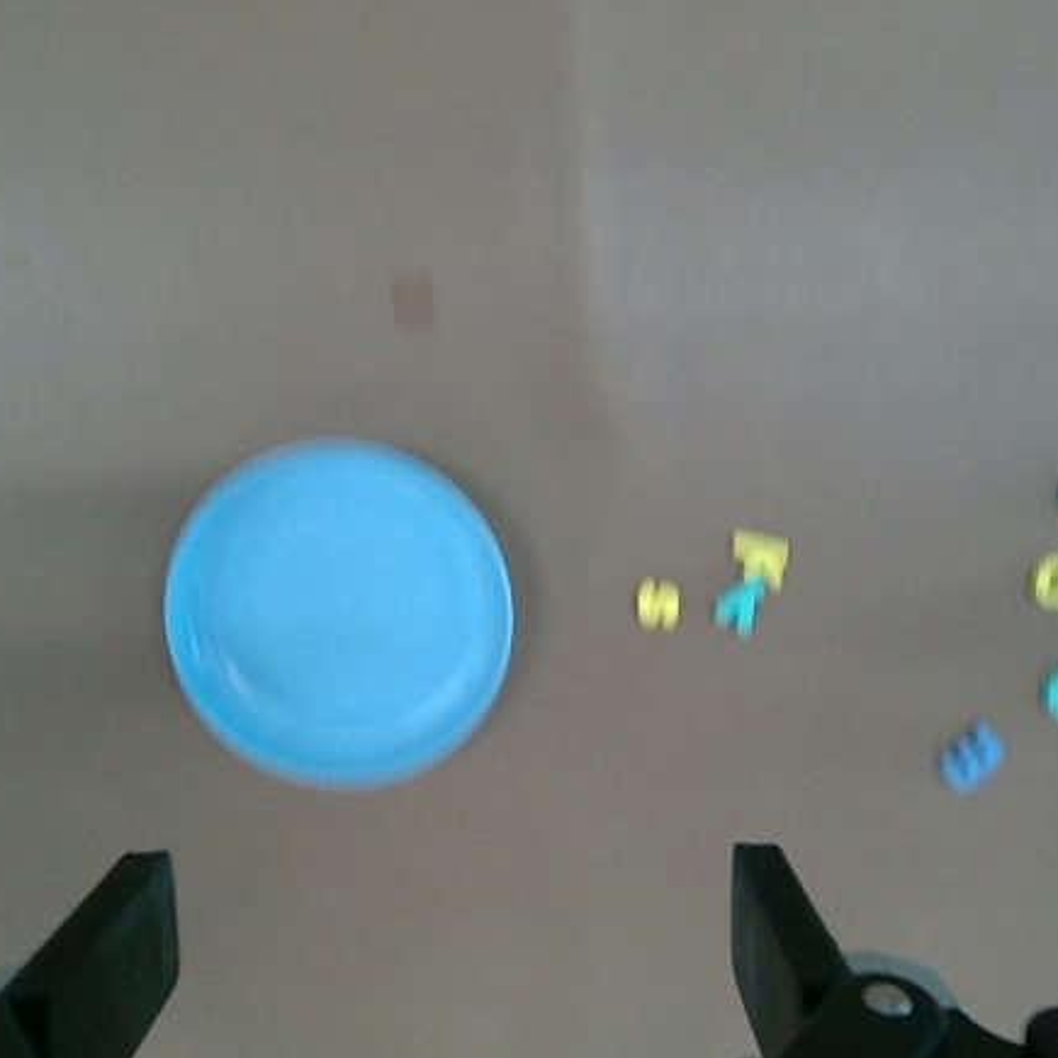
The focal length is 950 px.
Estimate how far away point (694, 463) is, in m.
0.555
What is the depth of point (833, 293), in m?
0.542
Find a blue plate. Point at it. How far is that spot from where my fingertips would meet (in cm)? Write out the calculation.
Where the fingertips would meet: pixel (459, 865), depth ≈ 16.4 cm
Blue plate: pixel (334, 584), depth ≈ 55.5 cm
Forward = object depth − fingertip depth = 55.5 − 16.4 = 39.1 cm
Right of the fingertips ≈ -9.8 cm
Down from the fingertips ≈ -1.8 cm
Distance = √(forward² + right² + down²) = √(39.1² + (-9.8)² + (-1.8)²) = 40.3 cm
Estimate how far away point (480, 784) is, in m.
0.583
